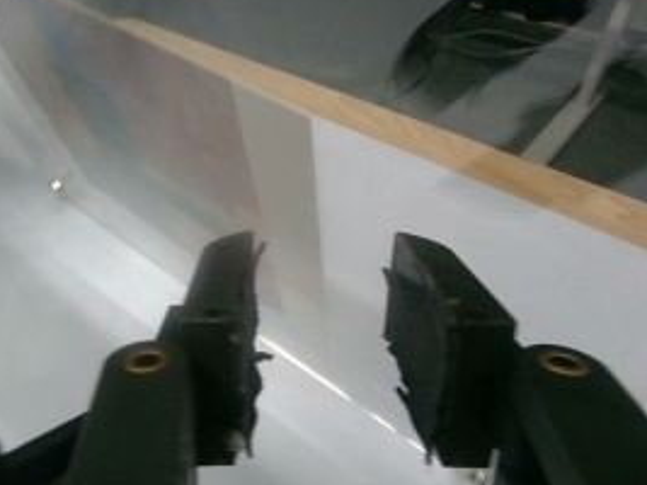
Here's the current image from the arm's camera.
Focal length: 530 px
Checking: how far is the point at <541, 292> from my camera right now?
It's about 311 millimeters away.
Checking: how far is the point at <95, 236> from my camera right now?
It's about 328 millimeters away.
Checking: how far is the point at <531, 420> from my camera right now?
It's about 66 millimeters away.
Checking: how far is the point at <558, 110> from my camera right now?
It's about 1635 millimeters away.
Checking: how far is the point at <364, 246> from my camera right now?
It's about 332 millimeters away.
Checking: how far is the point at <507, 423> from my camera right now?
It's about 76 millimeters away.
